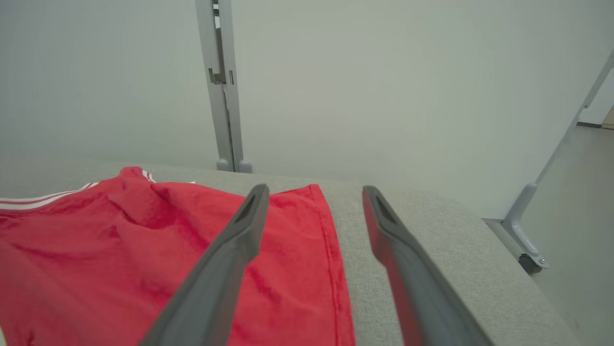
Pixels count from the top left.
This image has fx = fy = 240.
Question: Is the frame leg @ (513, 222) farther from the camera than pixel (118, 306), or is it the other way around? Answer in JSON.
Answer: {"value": "frame leg @ (513, 222)"}

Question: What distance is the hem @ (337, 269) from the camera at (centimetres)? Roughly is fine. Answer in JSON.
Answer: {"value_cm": 26}

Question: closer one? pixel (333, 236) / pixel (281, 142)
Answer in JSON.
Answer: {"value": "pixel (333, 236)"}

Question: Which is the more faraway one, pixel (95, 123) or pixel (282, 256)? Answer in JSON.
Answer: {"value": "pixel (95, 123)"}

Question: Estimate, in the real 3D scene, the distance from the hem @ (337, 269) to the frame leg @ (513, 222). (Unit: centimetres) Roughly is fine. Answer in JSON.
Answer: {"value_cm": 87}

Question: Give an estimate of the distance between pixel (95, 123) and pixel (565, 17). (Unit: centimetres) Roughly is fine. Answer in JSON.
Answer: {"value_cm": 128}

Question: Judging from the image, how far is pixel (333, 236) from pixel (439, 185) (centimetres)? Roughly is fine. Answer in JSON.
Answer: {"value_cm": 60}

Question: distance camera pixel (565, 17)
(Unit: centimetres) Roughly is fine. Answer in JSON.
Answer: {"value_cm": 51}

